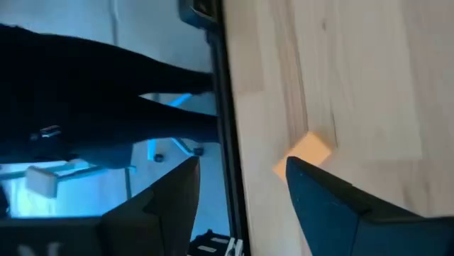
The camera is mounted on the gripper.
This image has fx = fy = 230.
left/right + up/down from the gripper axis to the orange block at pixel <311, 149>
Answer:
Right by 3.1 inches / down by 2.1 inches.
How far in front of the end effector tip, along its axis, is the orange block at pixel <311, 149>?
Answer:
4.8 inches.
